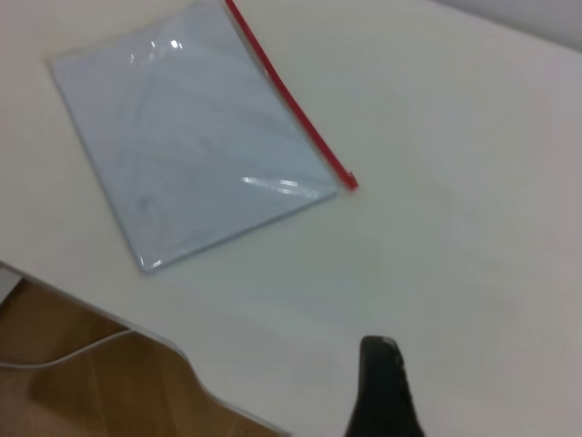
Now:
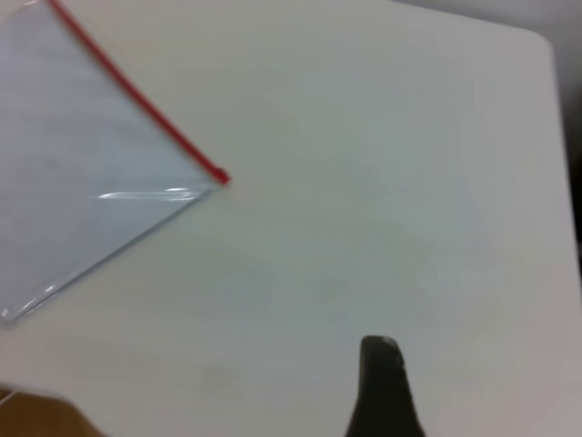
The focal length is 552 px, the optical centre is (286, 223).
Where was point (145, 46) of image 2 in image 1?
[301, 50]
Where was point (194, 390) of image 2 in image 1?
[290, 370]
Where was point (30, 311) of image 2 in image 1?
[164, 267]
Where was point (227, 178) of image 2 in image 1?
[355, 185]
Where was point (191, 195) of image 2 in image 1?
[319, 193]
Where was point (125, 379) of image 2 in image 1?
[233, 345]
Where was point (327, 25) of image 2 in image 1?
[479, 54]
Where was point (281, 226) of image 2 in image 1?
[397, 239]
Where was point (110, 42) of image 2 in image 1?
[271, 42]
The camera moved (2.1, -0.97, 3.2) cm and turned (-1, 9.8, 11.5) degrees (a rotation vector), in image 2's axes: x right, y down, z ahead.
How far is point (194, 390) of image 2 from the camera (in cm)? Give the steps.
In image 1: (290, 370)
Lens distortion: small
With the camera's turn undone = (290, 370) rotated by (1, -9.8, -11.5) degrees = (224, 367)
Shift in x = 224 - 194 = 30 px
Pixels from centre = 224 - 286 = -62 px
Depth = (focal length × move right - pixels from centre × move ahead) / shift = (552 × 2.1 - (-62) × 3.2) / 30 = (1159.2 - (-198.4)) / 30 = 1357.6 / 30 = 45.3 cm
